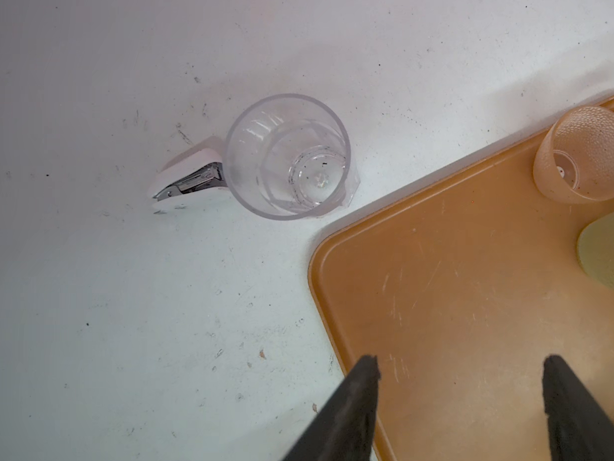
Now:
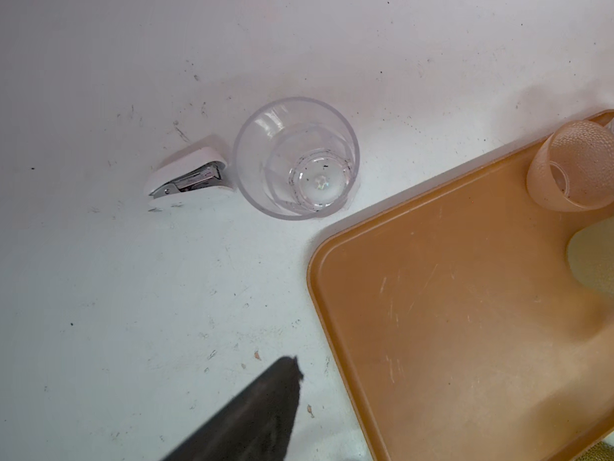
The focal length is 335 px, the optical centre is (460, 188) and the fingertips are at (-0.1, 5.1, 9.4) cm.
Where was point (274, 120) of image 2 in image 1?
[265, 119]
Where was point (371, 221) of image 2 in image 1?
[371, 218]
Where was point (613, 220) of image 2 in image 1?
out of view
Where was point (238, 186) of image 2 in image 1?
[232, 188]
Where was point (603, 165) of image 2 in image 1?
out of view
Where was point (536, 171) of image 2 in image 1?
[541, 162]
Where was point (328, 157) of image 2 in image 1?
[327, 154]
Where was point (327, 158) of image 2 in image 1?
[326, 155]
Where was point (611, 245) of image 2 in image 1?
out of view
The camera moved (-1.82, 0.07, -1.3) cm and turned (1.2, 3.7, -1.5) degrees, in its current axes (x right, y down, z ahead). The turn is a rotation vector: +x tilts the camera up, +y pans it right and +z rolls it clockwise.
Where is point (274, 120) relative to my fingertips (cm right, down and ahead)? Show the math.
Same point in image 1: (265, 119)
Lens distortion: small
Without the rotation = (265, 119) rotated by (-1.2, -3.7, 1.5) degrees = (238, 118)
Parallax in x = 238 - 274 = -36 px
Pixels from centre = 238 - 460 = -222 px
Depth = (focal length * move right - pixels from centre * move ahead) / parallax = (335 * (-1.82) - (-222) * (-1.3)) / (-36) = (-609.7 - 288.6) / (-36) = -898.3 / (-36) = 25.0 cm
Right of the camera: about -13.9 cm
Down from the camera: about -4.8 cm
From the fingertips = (right, down, depth) - fingertips = (-13.9, -4.8, 25.0) - (-0.1, 5.1, 9.4) = (-13.8, -9.9, 15.6) cm
Between the fingers? no
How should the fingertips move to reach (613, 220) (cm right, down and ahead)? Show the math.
Same point in image 1: out of view, so can't triangulate
Depth by eye: about 28.0 cm
Right of the camera: about 12.9 cm
Down from the camera: about 2.5 cm
From the fingertips = (right, down, depth) - fingertips = (12.9, 2.5, 28.0) - (-0.1, 5.1, 9.4) = (13.0, -2.6, 18.6) cm
Between the fingers? no
